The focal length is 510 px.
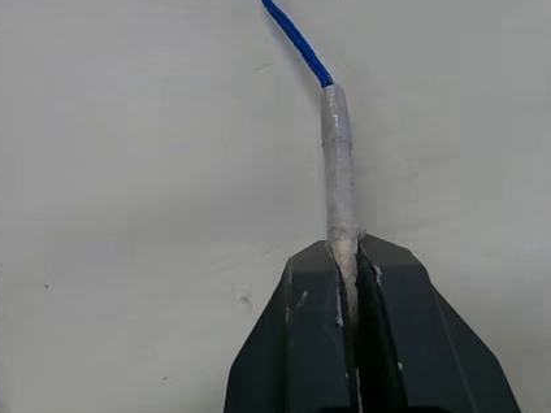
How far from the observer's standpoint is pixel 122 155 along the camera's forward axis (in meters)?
0.113

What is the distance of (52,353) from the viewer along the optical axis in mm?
98

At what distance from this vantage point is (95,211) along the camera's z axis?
0.356ft

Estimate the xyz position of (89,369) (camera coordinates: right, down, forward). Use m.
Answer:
(-0.035, 0.031, 0.096)

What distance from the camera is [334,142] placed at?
4.14 inches

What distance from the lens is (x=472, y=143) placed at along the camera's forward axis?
0.353 ft

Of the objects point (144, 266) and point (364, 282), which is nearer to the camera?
point (364, 282)

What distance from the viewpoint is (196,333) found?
0.100 metres

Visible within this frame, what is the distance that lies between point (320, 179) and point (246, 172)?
0.62 inches

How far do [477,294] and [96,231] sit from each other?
0.255ft

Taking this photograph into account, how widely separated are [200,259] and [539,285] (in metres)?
0.067

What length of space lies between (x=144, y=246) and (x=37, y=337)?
2.7 centimetres

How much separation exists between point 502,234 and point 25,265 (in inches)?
3.82

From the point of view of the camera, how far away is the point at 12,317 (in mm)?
101

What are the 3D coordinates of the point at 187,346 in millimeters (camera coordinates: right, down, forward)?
(-17, 27, 99)

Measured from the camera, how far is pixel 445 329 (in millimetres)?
67

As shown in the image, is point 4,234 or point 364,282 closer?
point 364,282

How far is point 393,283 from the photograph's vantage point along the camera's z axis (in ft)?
0.242

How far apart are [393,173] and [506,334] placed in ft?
0.126

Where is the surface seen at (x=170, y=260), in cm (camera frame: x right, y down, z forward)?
(-2.1, 1.1, 10.5)
